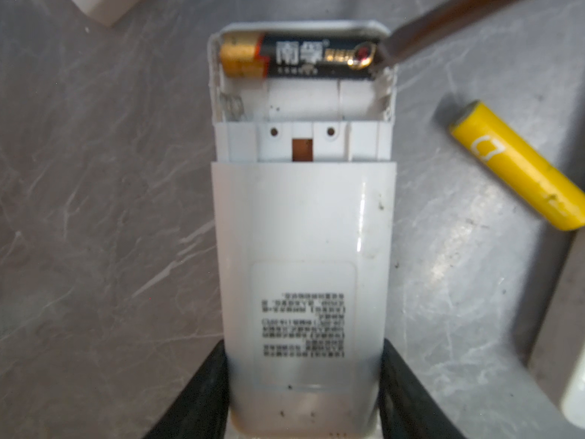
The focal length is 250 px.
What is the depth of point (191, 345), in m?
0.119
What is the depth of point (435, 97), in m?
0.075
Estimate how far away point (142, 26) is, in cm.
8.9
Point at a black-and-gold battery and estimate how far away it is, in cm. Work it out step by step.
Location: (257, 55)
Opposite edges: (219, 53), (372, 59)
Size in the image = √((372 − 219)² + (59 − 53)²) = 153 px
Actual size ≈ 4.1 cm
Distance = focal length × actual size / size in the image = 250 × 4.1 / 153 = 6.7 cm
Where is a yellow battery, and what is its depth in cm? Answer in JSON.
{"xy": [481, 131], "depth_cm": 6.7}
